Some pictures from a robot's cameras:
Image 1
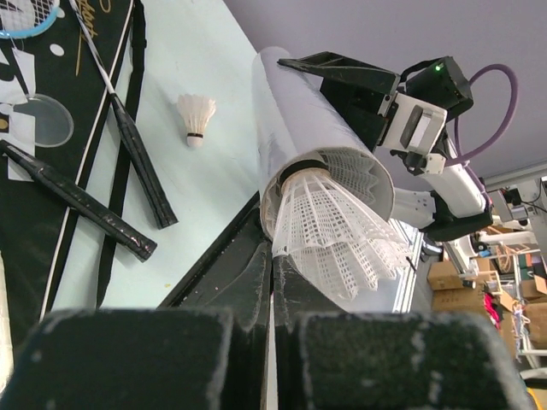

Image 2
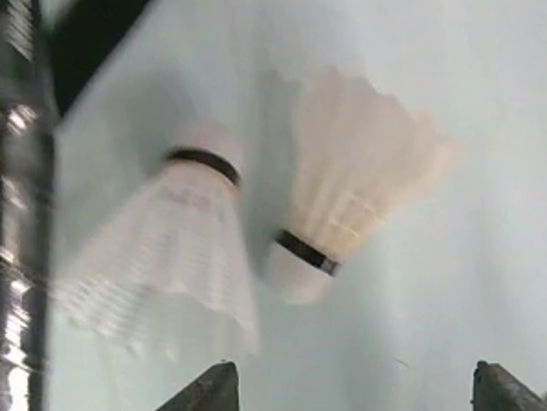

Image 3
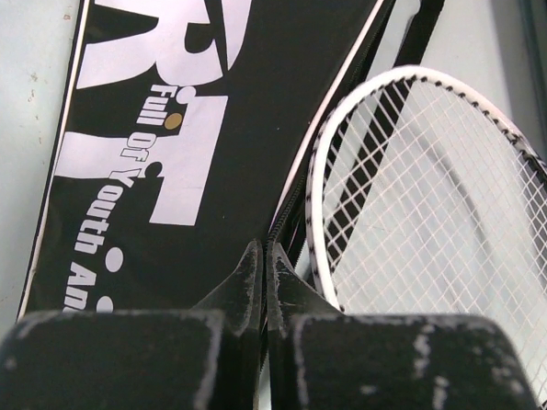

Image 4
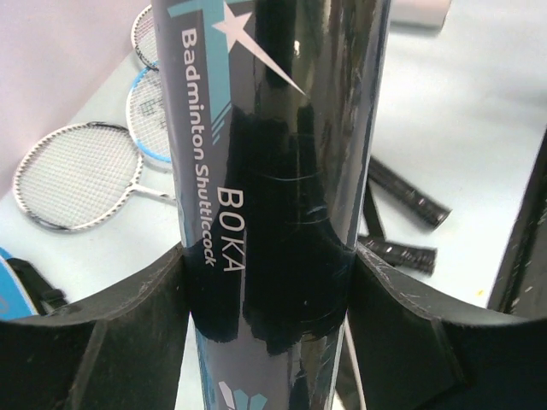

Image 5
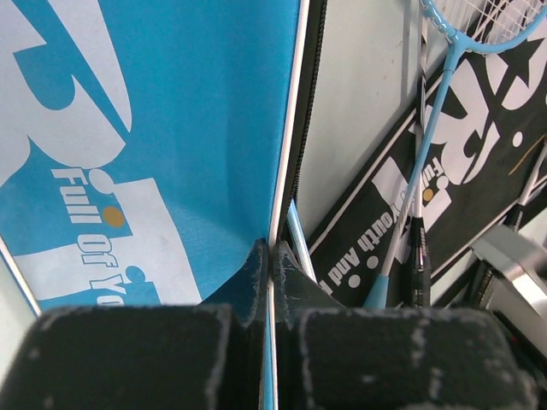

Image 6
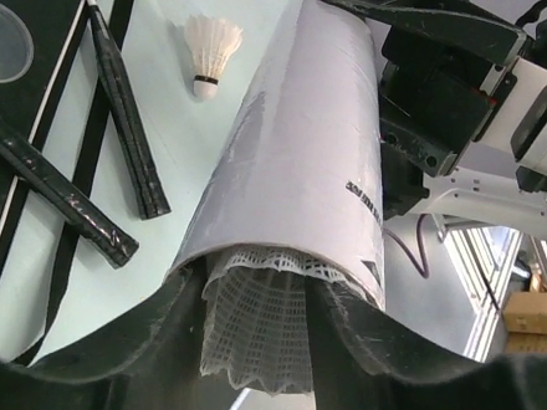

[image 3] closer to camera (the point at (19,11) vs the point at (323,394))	point at (323,394)
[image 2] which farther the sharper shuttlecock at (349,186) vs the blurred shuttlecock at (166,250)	sharper shuttlecock
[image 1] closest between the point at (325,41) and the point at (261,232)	point at (261,232)
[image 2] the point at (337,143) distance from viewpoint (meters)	0.266
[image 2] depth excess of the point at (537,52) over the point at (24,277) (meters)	0.217
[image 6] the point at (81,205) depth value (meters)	0.398
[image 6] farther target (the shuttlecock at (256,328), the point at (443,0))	point at (443,0)
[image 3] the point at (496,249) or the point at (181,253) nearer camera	point at (181,253)
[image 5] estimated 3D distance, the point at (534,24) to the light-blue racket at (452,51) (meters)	0.100
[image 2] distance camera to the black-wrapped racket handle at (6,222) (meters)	0.198
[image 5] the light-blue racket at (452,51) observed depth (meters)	0.280
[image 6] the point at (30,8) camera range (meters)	0.411
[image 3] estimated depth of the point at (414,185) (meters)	0.284
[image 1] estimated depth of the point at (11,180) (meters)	0.368
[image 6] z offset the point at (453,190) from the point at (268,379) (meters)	0.432
